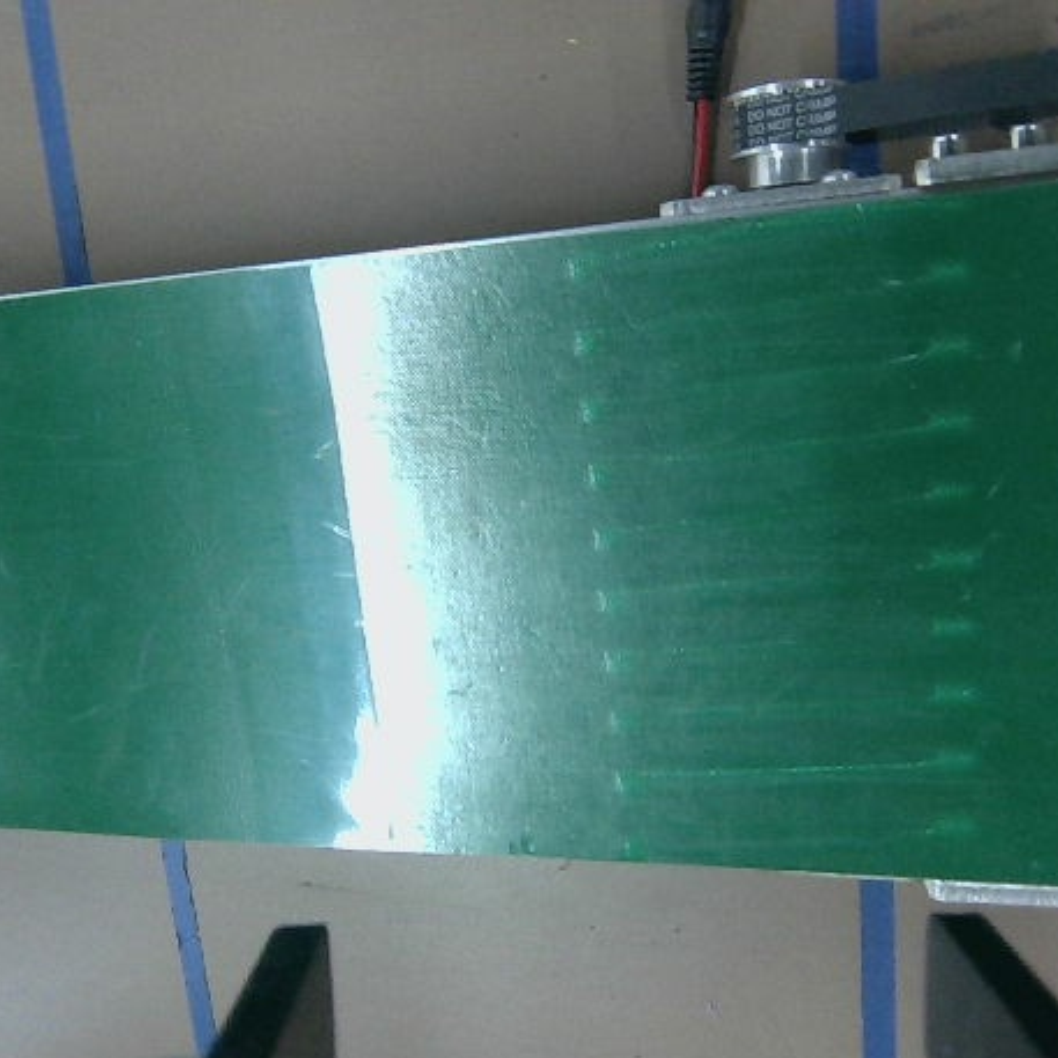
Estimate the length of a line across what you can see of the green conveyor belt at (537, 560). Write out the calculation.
Real size ≈ 14.8 cm
Opposite edges: (537, 239), (537, 853)
Apparent size = 853 − 239 = 614 px
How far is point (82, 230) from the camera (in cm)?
34.1
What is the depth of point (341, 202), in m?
0.316
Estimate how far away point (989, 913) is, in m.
0.313
